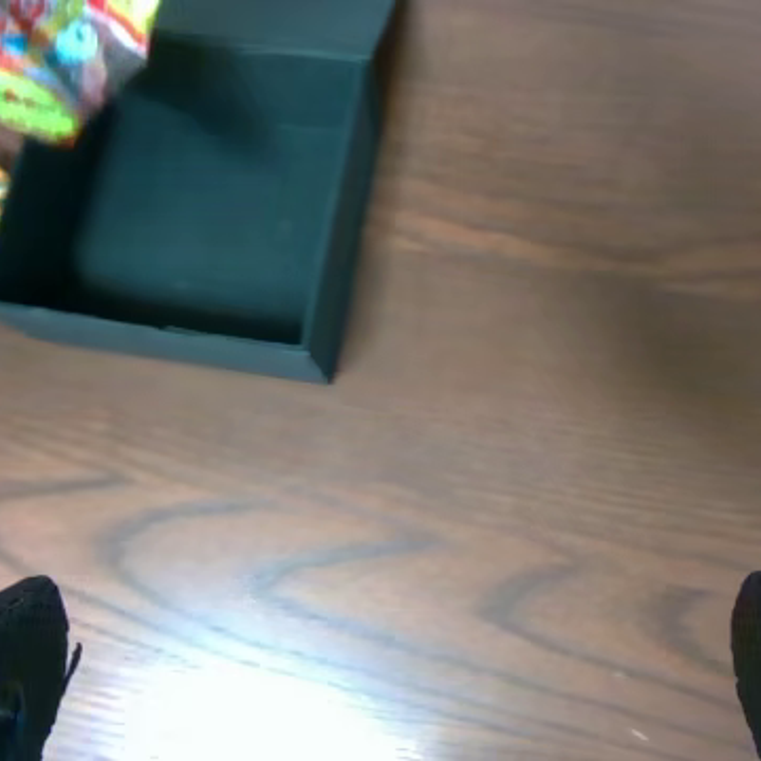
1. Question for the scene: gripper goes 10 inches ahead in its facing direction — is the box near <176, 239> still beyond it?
Yes.
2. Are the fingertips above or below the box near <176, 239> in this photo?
Below.
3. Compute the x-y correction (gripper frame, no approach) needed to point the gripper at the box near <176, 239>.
14.7 centimetres left, then 3.7 centimetres down.
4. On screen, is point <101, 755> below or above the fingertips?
Below.
